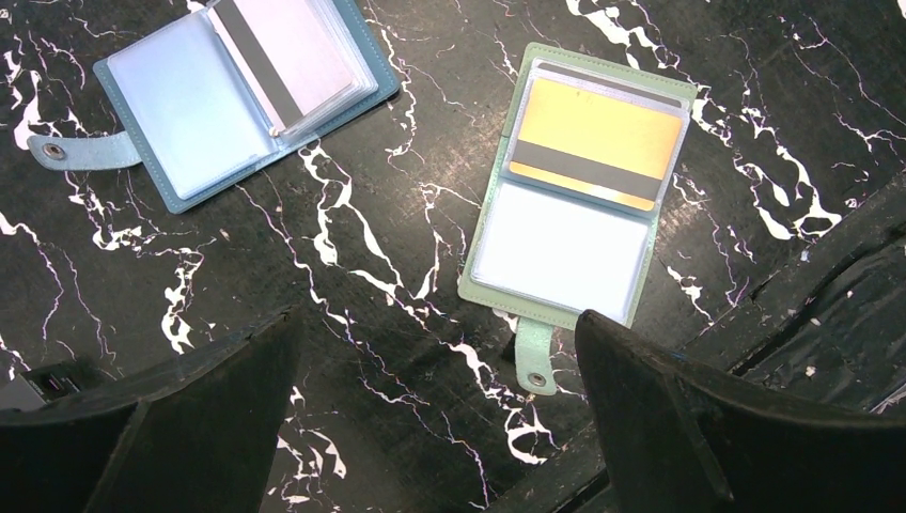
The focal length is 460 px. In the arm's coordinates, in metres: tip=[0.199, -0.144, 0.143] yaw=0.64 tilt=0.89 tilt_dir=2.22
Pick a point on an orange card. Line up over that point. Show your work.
Orange card: at (596, 140)
Spot straight below the gripper: (441, 292)
Error right in the image: about 0.089 m
Error up in the image: about 0.087 m
Image right, in the arm's axes = (cos(yaw), sin(yaw)) = (cos(0.64), sin(0.64)) = (0.802, 0.597)
Image up, in the arm's axes = (-sin(yaw), cos(yaw)) = (-0.597, 0.802)
Move = error right * image right + error up * image up = 0.089 * (0.802, 0.597) + 0.087 * (-0.597, 0.802) = (0.019, 0.123) m
New position = tip + move = (0.199, -0.144) + (0.019, 0.123) = (0.218, -0.021) m
Distance to move = sqrt(0.019^2 + 0.123^2) = 0.124 m
Lined up already (within 0.02 m)? 0.124 >= 0.02, so no
